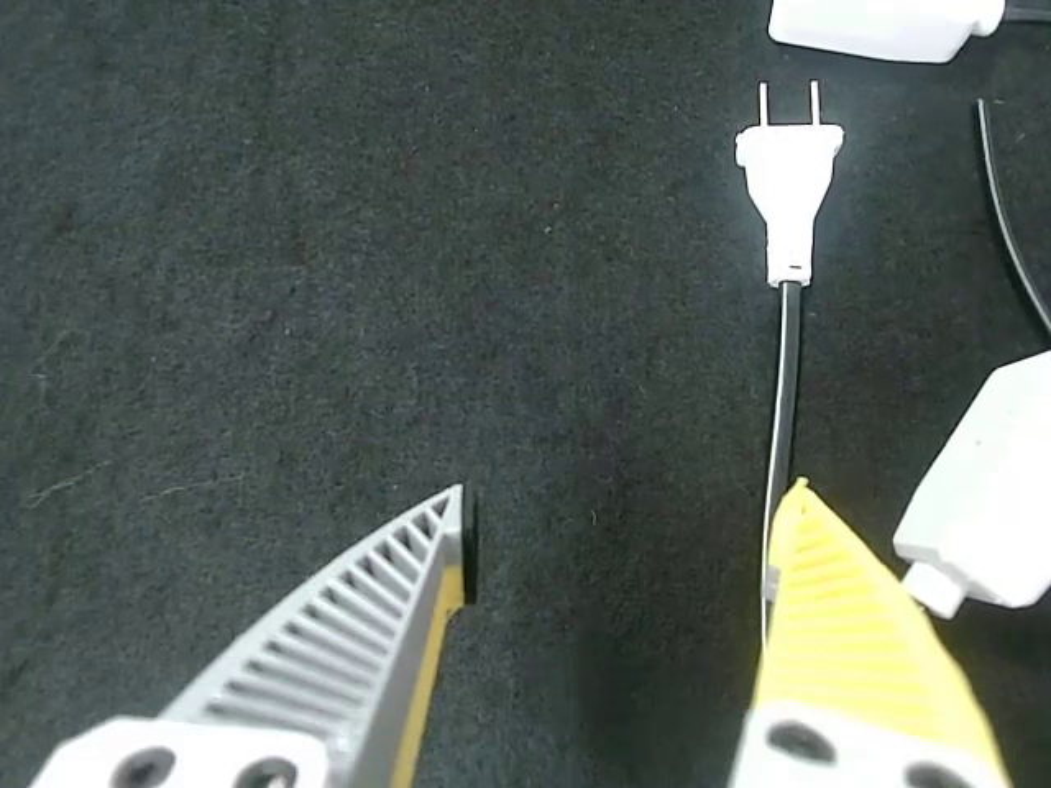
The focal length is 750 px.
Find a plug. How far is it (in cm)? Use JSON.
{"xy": [785, 160], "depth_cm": 18.3}
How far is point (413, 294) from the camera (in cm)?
18.7
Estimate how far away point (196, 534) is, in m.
0.173
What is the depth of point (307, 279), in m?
0.190
